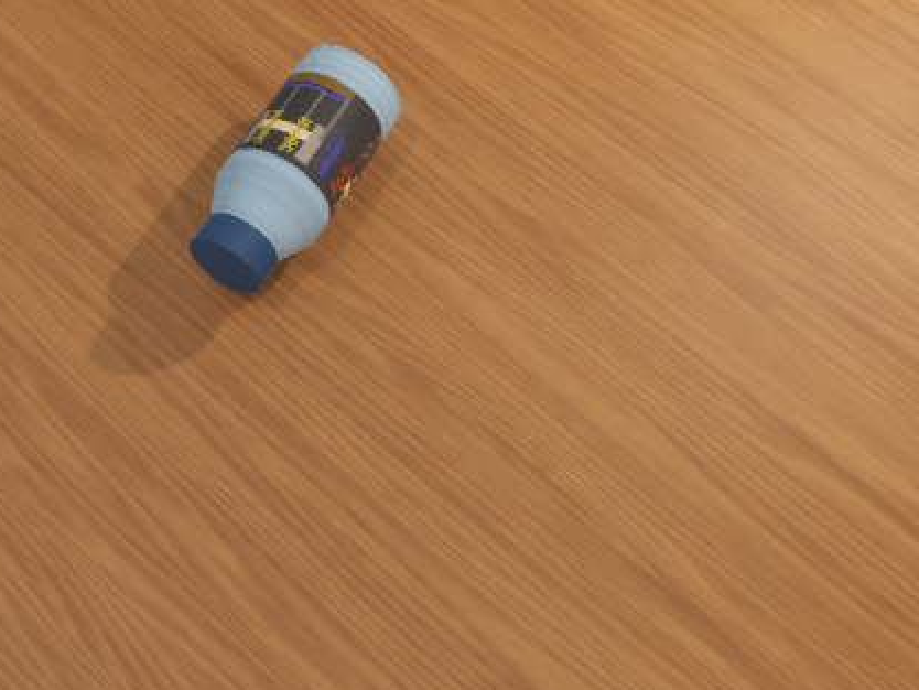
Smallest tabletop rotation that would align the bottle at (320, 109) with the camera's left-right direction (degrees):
63
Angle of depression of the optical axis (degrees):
63
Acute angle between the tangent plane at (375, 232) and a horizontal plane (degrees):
0
